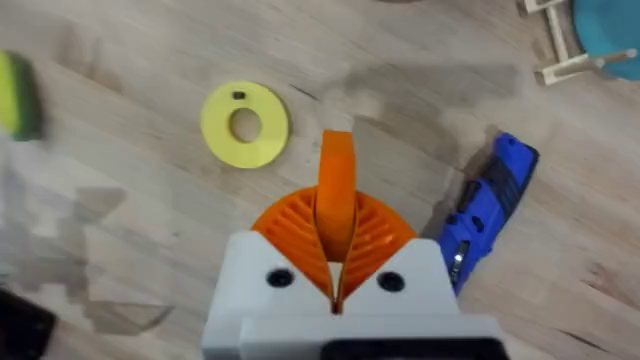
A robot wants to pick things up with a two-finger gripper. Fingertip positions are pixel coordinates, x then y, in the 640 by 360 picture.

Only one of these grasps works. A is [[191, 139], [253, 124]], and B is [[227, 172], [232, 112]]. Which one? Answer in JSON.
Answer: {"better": "A", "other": "finger_hits_object"}

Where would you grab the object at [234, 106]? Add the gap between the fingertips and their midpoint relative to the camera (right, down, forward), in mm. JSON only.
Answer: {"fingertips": [[232, 72], [247, 122]], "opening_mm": 52, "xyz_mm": [-87, -79, 377]}

